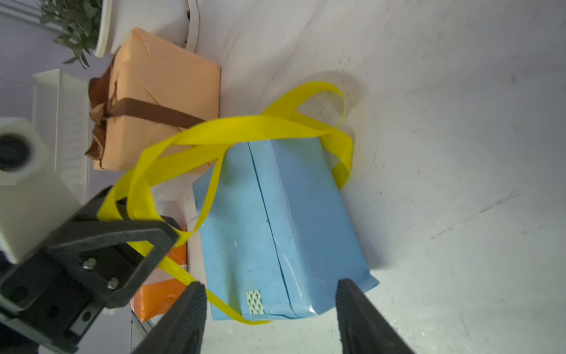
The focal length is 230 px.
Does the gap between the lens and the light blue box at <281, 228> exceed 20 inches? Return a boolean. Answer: False
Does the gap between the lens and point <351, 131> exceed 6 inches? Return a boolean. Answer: True
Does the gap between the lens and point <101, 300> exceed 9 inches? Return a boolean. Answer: False
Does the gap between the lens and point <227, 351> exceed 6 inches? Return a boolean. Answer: True
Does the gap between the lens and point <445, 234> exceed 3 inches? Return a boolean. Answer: True
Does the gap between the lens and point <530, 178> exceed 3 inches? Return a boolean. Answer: True
